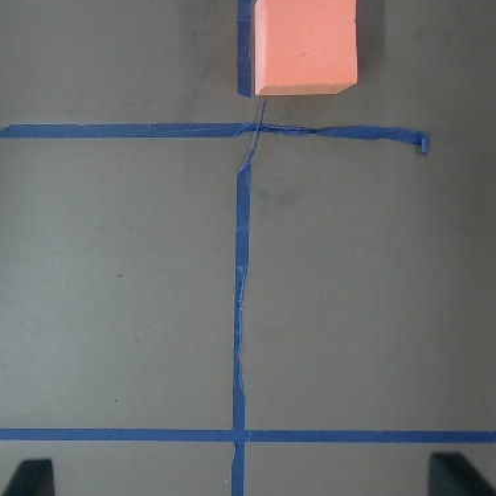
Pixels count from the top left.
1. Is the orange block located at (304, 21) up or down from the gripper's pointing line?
up
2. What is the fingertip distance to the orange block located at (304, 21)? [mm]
304
